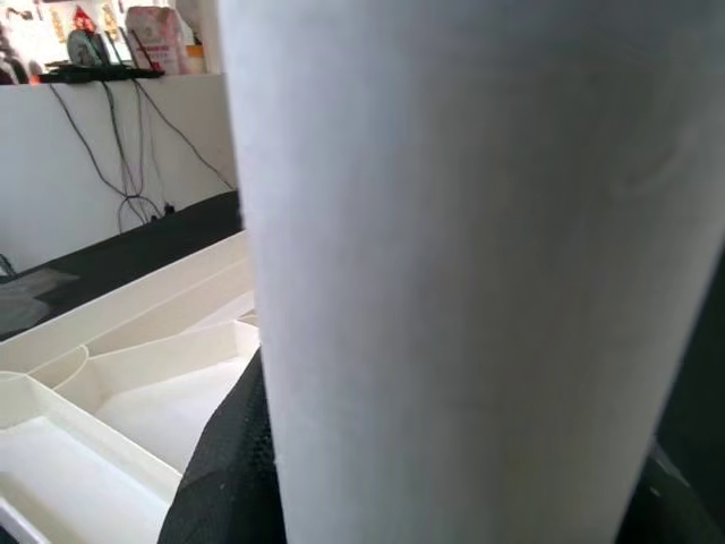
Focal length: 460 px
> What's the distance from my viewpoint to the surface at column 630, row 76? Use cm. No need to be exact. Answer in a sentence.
That's 4 cm.
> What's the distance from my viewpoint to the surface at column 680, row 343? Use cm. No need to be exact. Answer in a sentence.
That's 6 cm.
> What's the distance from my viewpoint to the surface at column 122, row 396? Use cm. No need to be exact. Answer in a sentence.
That's 24 cm.
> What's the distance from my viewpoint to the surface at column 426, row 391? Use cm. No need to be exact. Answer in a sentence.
That's 5 cm.
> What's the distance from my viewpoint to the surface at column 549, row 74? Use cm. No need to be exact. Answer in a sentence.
That's 4 cm.
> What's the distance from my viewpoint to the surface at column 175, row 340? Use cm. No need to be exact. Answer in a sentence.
That's 26 cm.
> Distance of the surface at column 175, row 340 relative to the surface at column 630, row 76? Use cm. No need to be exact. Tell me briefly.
About 26 cm apart.
